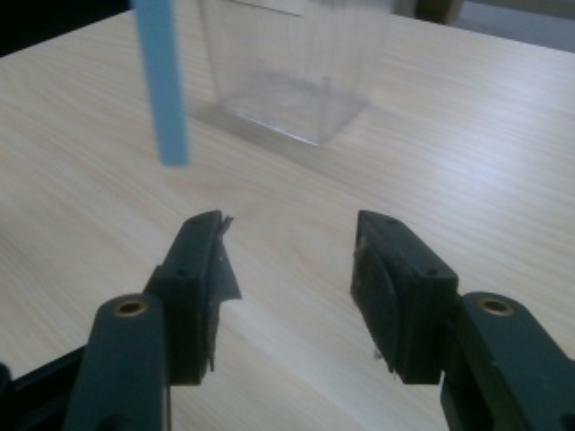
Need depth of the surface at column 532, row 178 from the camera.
0.255 meters.
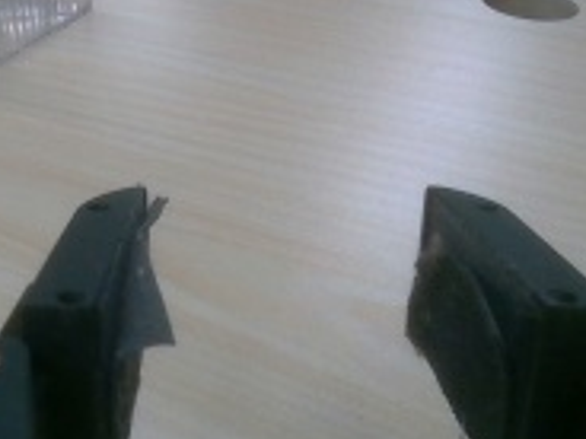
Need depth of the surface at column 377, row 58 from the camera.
0.319 meters.
